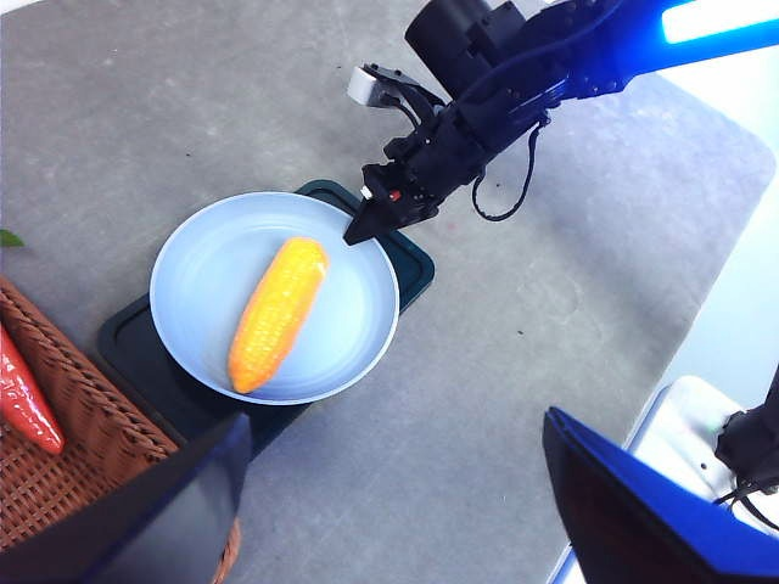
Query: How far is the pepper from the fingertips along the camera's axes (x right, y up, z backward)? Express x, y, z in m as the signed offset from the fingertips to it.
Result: [-0.253, -0.050, -0.252]
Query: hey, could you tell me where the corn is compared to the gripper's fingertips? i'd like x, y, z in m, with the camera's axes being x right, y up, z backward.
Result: [-0.095, 0.020, -0.316]
